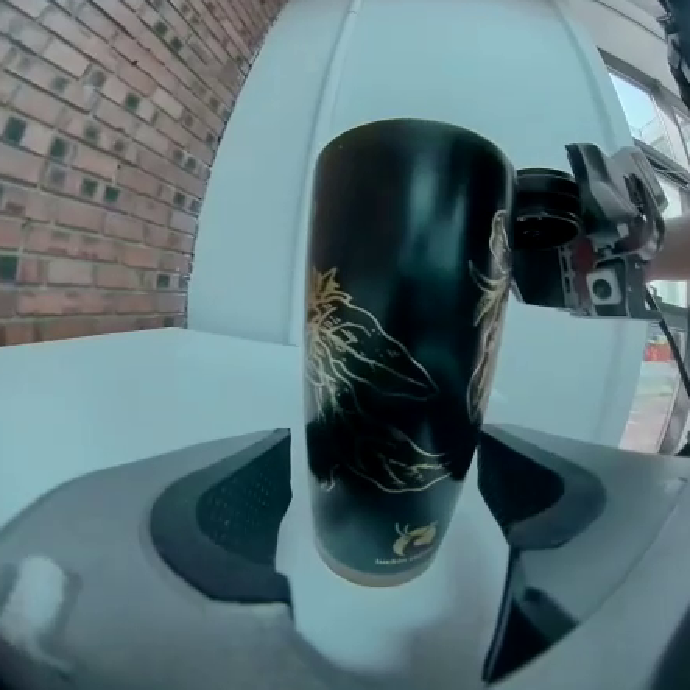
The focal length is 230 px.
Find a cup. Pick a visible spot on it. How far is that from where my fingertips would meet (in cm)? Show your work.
Where the fingertips would meet: pixel (398, 422), depth: about 11.0 cm
Cup: pixel (401, 341), depth: about 7.1 cm
Ahead = object depth - fingertip depth = 7.1 - 11.0 = -3.9 cm
Right of the fingertips: about -0.2 cm
Down from the fingertips: about -4.5 cm
Straight-line distance = sqrt(ahead^2 + right^2 + down^2) = sqrt((-3.9)^2 + (-0.2)^2 + (-4.5)^2) = 6.0 cm
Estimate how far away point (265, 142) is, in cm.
58.4
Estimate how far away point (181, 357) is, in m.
0.343
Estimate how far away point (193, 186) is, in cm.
55.9
